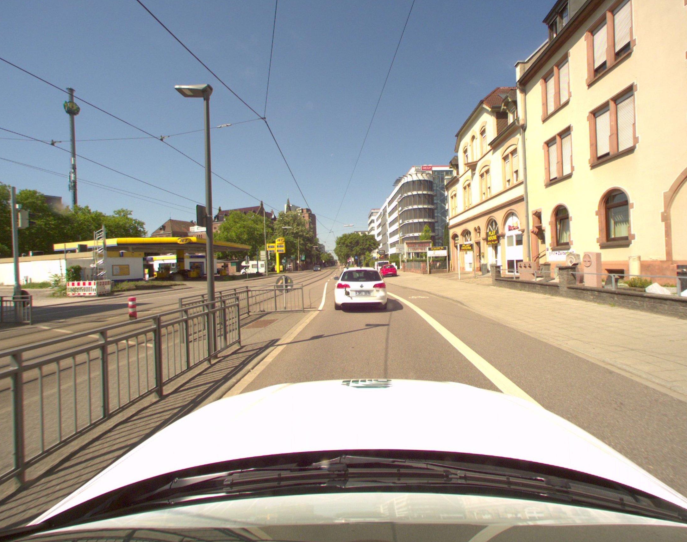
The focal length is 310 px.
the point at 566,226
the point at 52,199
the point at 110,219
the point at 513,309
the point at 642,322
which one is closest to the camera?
the point at 642,322

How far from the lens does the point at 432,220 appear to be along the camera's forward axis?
221 ft

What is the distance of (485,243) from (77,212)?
85161 millimetres

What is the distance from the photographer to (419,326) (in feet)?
23.6

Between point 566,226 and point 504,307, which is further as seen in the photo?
point 566,226

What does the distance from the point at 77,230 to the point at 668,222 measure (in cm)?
8909

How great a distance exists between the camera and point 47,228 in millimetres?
65699

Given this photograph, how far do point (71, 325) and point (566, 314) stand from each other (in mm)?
14675

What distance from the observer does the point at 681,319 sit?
5930mm

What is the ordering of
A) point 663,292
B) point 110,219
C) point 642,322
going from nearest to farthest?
point 642,322 < point 663,292 < point 110,219

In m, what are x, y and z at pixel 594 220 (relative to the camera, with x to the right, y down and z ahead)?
(10.61, -2.11, 12.21)

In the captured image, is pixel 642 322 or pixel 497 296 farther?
pixel 497 296

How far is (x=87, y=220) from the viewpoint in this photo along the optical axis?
232ft

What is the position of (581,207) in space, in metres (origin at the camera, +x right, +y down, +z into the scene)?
(10.42, -2.73, 12.66)

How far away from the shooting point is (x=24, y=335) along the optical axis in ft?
29.5

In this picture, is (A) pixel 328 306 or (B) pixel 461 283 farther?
(B) pixel 461 283

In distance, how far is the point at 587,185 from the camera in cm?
1223

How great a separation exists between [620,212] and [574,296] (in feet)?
14.5

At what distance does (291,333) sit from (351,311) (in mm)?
3486

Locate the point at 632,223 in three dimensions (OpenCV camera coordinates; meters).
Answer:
(10.33, -1.68, 10.28)

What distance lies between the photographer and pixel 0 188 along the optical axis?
192 ft

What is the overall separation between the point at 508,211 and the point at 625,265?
31.1 feet

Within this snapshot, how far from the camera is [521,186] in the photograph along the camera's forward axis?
1743 cm
